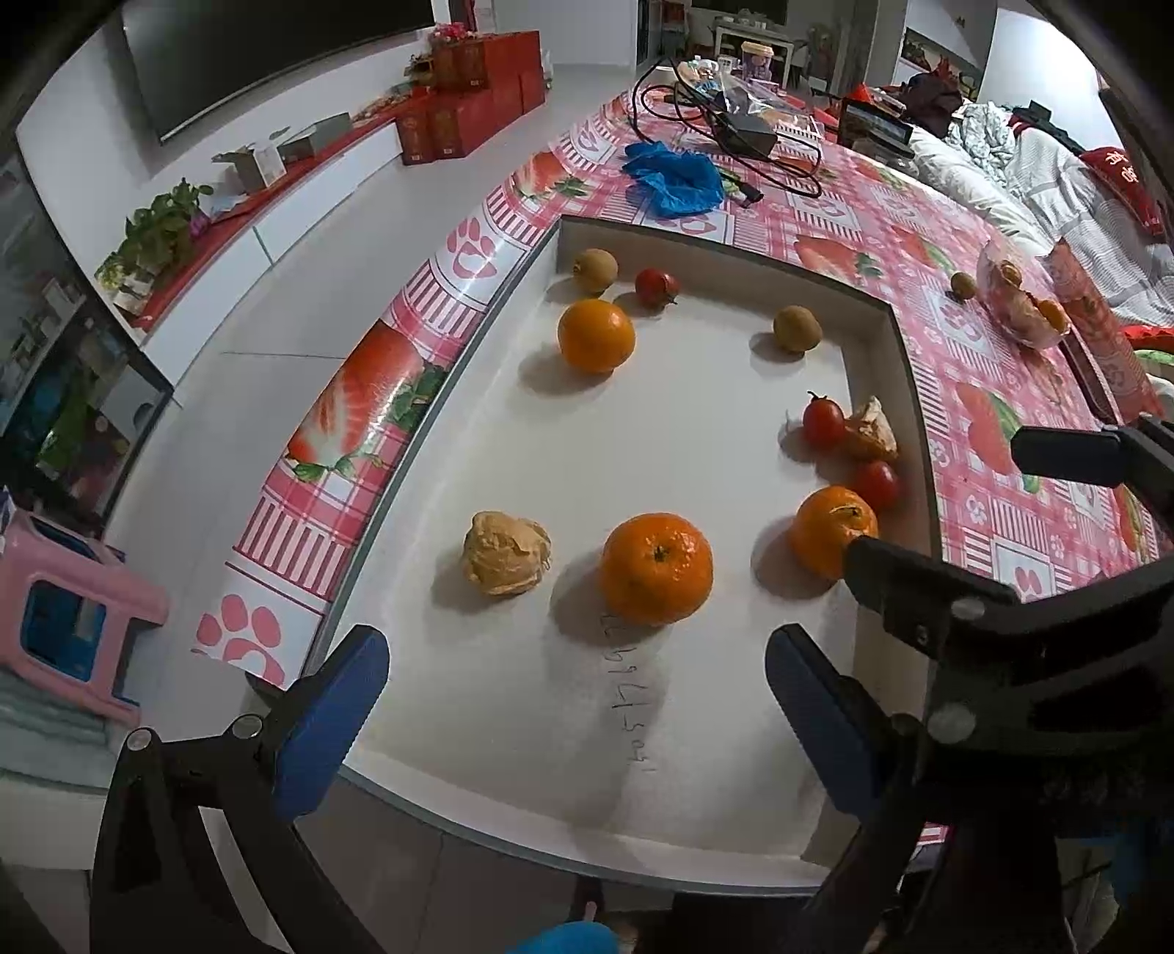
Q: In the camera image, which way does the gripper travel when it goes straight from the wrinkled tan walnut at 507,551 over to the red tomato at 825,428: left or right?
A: Right
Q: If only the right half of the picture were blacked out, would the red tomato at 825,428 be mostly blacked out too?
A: Yes
